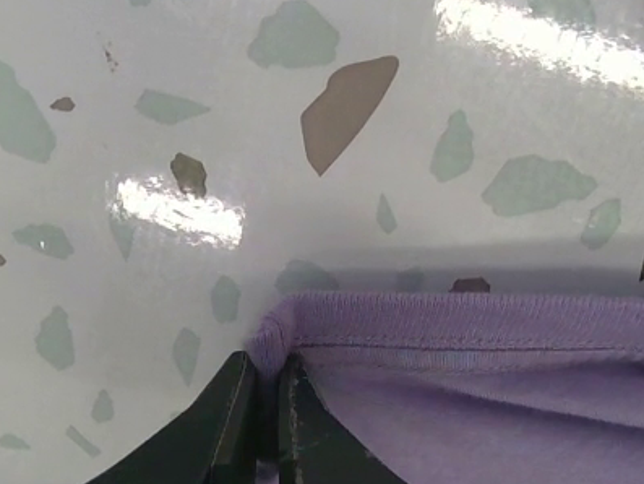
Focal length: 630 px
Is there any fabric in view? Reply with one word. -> Yes
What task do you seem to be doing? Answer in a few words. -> Gripping or handling purple cloth
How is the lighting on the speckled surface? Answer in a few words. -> Bright, with glaring reflections
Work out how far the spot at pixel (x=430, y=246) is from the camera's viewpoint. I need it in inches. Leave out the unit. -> 5.5
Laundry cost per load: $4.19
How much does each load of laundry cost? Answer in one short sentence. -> Each load of laundry costs $4.19.
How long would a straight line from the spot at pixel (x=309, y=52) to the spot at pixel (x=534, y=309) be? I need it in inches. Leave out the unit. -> 2.8
